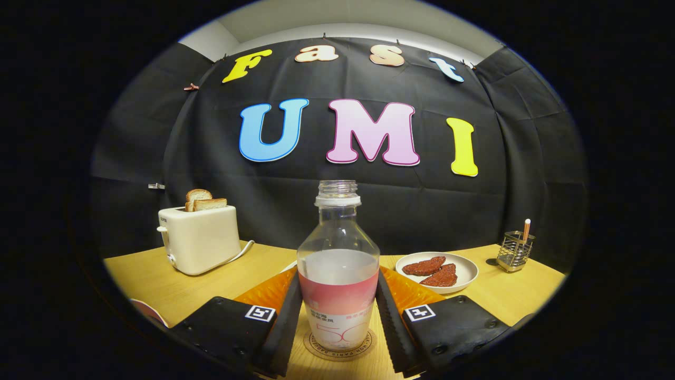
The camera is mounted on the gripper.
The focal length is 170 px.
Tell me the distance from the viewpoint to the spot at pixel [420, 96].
~22.7 inches
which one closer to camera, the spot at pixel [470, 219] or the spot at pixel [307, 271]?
The spot at pixel [307, 271]
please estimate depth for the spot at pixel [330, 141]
~23.4 inches
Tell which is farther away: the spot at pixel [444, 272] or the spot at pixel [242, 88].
The spot at pixel [242, 88]
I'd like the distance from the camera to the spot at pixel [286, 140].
~23.7 inches
